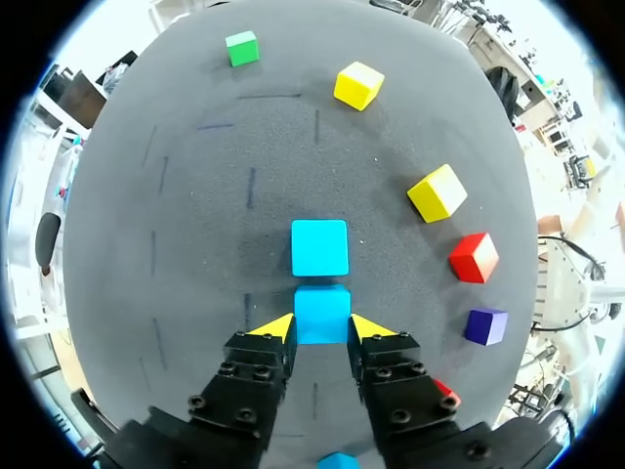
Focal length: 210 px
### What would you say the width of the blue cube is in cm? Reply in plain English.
The blue cube: about 2.9 centimetres.

